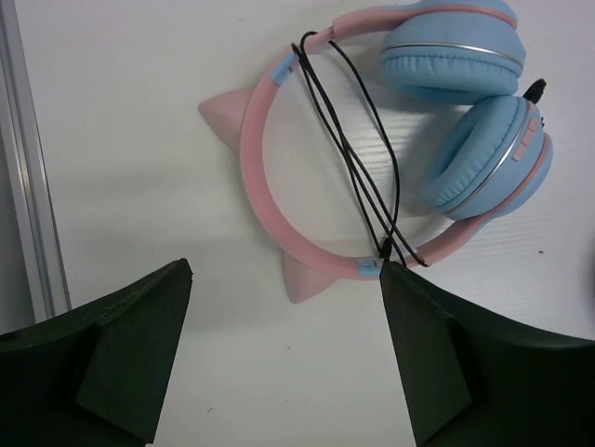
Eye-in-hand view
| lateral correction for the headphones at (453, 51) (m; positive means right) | +0.093 |
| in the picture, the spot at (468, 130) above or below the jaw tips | above |
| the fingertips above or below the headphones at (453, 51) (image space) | below |
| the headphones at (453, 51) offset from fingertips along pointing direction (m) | 0.122 |
